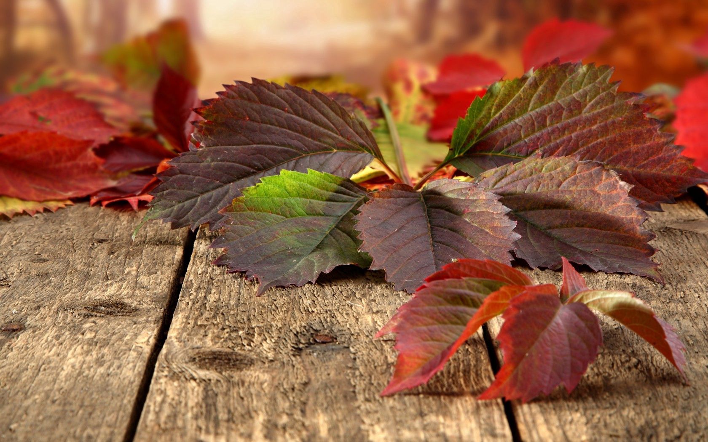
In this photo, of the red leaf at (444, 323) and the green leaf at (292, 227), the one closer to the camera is the red leaf.
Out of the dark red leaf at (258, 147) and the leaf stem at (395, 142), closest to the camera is the dark red leaf.
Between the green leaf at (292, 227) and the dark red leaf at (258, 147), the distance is 0.053 metres.
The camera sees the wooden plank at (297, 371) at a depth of 0.403 metres.
